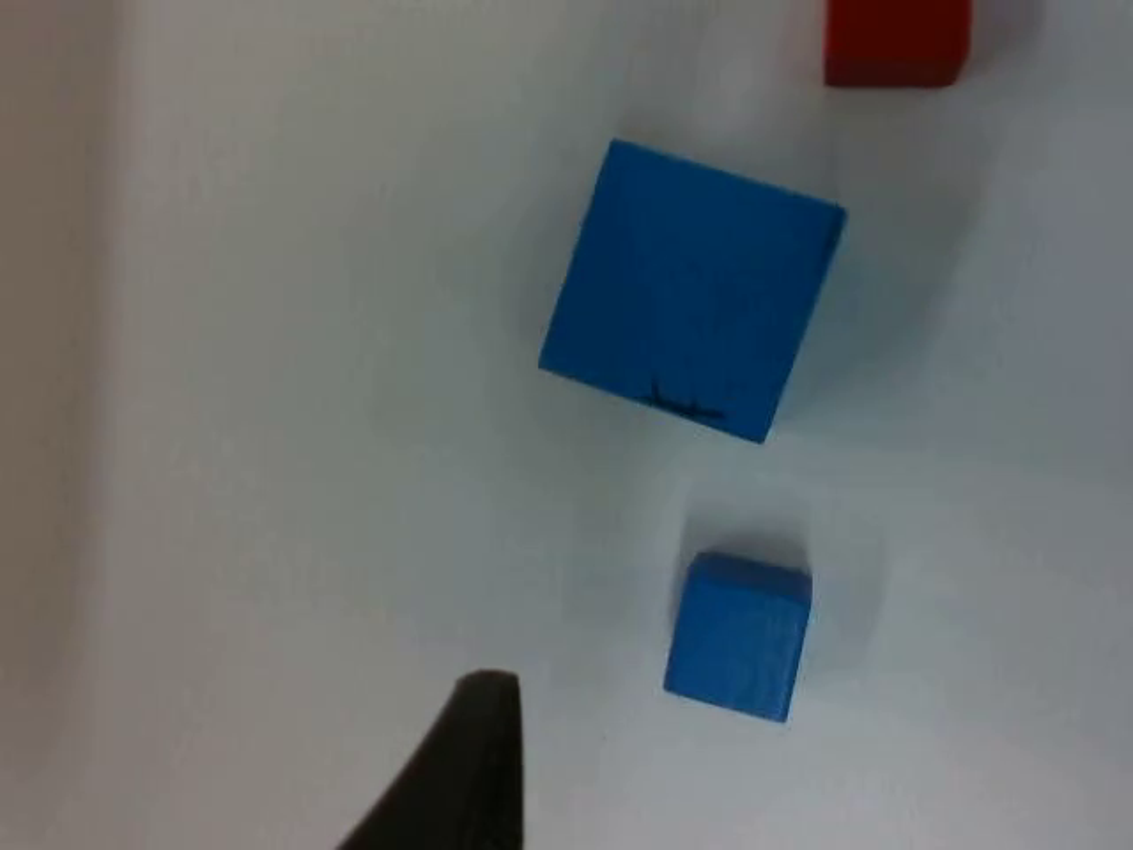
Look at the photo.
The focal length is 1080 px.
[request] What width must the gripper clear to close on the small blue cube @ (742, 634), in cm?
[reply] 3.1
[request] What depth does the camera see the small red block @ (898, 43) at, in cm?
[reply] 24.4
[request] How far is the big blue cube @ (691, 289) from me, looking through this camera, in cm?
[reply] 23.4
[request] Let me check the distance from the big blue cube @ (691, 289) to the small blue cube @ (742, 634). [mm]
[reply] 84
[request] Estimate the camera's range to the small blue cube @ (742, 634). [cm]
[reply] 25.8
